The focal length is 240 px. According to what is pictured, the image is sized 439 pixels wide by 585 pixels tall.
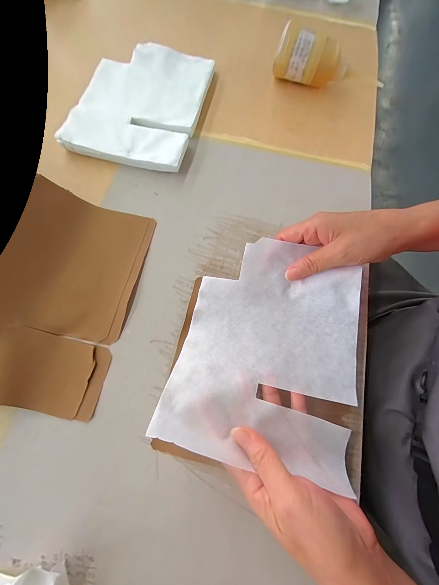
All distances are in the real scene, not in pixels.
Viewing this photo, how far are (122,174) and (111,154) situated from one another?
0.027m

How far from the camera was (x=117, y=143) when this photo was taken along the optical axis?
13.34 inches

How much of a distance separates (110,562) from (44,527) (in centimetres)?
6.6

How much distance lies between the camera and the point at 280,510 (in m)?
0.166

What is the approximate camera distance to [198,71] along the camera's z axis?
0.390m

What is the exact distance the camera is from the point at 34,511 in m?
0.220

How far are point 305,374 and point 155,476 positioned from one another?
173 mm

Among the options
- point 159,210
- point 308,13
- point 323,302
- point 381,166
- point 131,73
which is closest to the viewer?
point 323,302

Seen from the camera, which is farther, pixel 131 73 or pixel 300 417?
pixel 131 73

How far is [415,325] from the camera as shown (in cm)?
28.9

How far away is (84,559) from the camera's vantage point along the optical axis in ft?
0.699

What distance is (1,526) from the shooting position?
0.217m

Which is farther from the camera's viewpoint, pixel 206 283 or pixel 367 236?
pixel 206 283

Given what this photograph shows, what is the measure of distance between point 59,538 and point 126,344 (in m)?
0.174

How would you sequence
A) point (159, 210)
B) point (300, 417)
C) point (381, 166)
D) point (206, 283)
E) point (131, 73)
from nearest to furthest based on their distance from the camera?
point (300, 417), point (206, 283), point (159, 210), point (131, 73), point (381, 166)

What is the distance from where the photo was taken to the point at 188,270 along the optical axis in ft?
0.994

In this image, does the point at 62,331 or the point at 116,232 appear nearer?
the point at 62,331

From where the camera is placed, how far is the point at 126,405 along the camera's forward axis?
254mm

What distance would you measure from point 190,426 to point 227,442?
3.4 cm

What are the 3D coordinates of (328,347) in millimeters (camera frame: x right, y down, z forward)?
(111, 56, 249)

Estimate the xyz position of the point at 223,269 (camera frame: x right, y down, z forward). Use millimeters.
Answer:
(4, -28, 305)

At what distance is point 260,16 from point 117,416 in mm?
738

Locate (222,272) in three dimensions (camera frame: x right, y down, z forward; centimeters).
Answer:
(0.4, -2.5, 30.4)
